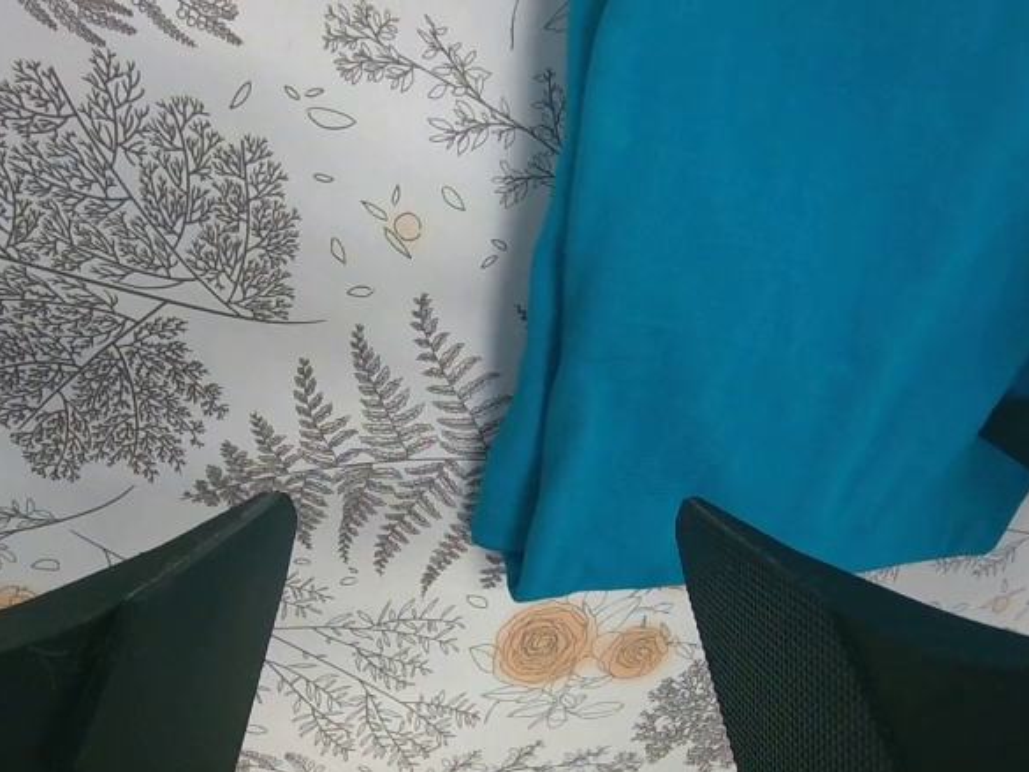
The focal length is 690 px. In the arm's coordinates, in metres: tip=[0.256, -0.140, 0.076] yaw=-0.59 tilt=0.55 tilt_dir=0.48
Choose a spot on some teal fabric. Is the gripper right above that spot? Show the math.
Teal fabric: at (799, 262)
Spot straight below the gripper: (421, 408)
Gap right in the image ≈ 0.102 m
Gap up in the image ≈ 0.044 m
Image right, in the arm's axes = (cos(yaw), sin(yaw)) = (cos(-0.59), sin(-0.59)) = (0.831, -0.556)
Image up, in the arm's axes = (-sin(yaw), cos(yaw)) = (0.556, 0.831)
Move = gap right × image right + gap up × image up = 0.102 × (0.831, -0.556) + 0.044 × (0.556, 0.831) = (0.109, -0.020) m
Target = tip + move = (0.256, -0.140) + (0.109, -0.020) = (0.365, -0.160) m
Length of the move = √(0.109² + (-0.020)²) = 0.111 m
Lined up (within 0.02 m)? 0.111 ≥ 0.02, so no
